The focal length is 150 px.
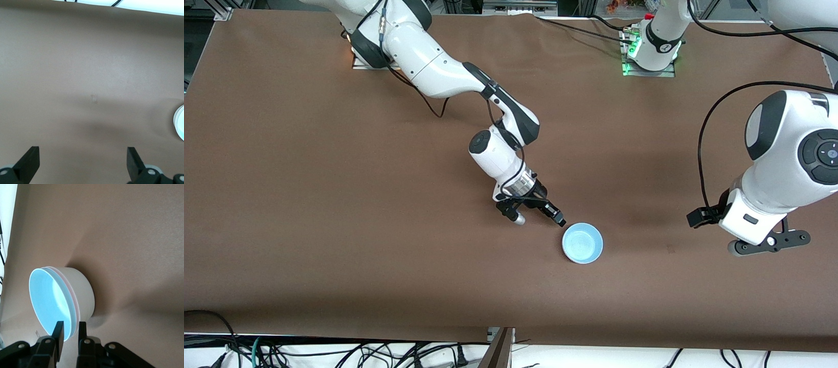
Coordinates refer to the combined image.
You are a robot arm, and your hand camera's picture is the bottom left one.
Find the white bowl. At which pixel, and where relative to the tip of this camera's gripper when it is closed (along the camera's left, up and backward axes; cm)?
(83,295), offset (-1.0, 3.2, -5.2)

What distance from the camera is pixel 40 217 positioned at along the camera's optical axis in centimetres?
30.1

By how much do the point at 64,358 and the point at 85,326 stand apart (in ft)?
0.920

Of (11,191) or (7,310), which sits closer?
(11,191)

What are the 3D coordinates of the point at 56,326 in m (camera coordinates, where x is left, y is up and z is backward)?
(0.036, -0.050, -0.144)

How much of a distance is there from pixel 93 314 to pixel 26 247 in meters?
0.256

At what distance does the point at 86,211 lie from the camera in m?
0.214

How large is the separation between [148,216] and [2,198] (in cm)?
46.1

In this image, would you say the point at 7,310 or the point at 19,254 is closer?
the point at 19,254

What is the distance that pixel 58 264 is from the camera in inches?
11.52

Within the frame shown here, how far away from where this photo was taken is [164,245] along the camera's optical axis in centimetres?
15.6

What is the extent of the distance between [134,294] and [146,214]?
95mm

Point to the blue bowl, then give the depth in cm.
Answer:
(50,303), 28.6 cm

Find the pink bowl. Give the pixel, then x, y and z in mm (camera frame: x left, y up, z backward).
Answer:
(69,287), at (31, -16, -202)

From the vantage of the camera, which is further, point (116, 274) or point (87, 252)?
point (87, 252)

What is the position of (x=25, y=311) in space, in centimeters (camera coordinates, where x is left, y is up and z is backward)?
(23.1, -12.2, -49.8)

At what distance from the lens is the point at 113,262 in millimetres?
203

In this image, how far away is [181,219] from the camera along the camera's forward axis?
0.464ft

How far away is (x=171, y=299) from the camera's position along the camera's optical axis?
0.163m

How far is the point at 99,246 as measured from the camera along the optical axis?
213 millimetres
